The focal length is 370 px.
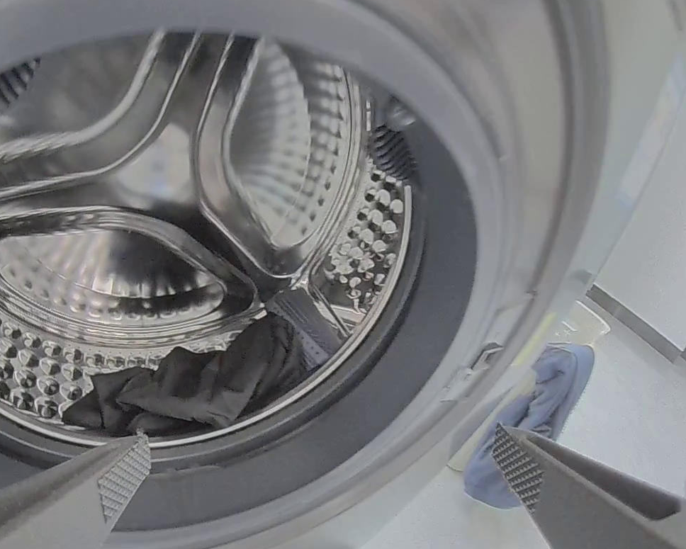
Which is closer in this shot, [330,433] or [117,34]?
[117,34]

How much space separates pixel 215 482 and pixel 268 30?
0.292 metres

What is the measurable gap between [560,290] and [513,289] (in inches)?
2.19

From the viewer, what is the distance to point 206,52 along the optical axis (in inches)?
11.32

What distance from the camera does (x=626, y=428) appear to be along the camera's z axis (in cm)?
104.8

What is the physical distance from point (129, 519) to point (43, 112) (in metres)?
0.343

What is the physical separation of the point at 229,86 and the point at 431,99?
27.8 cm

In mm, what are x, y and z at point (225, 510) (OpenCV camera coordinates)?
(-82, 172, 233)

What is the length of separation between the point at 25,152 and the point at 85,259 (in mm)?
141

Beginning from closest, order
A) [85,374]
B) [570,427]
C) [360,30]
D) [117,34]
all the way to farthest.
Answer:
[117,34]
[360,30]
[85,374]
[570,427]

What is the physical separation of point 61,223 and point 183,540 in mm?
322

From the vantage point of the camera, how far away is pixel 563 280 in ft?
0.788

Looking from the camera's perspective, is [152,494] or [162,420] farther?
[162,420]

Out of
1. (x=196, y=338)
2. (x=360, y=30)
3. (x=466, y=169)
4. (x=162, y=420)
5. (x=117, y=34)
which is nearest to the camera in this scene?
(x=117, y=34)

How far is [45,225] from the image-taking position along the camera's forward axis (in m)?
0.312

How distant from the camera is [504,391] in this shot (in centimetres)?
32.3

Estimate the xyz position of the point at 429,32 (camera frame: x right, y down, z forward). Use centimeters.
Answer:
(2.6, -7.0, 9.4)

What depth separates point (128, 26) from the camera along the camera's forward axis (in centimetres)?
5.8

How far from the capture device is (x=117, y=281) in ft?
1.326

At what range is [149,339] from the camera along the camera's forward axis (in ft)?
1.489

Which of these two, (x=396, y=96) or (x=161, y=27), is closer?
(x=161, y=27)

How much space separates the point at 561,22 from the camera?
0.111m

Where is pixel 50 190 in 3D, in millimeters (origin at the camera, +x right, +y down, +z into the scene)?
(-285, -80, 290)
